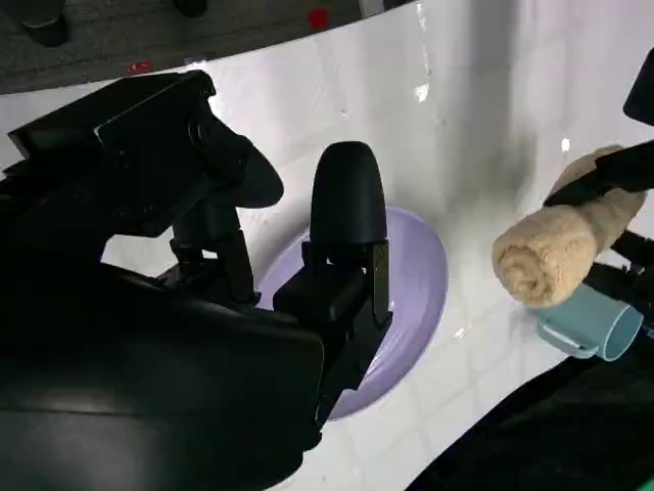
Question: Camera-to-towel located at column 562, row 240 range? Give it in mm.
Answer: 274 mm

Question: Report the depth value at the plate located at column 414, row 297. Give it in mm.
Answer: 395 mm

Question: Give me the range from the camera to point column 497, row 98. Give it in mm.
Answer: 371 mm

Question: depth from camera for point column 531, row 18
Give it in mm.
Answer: 359 mm

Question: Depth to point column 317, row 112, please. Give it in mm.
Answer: 287 mm

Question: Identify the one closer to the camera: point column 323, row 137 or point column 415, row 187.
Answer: point column 323, row 137

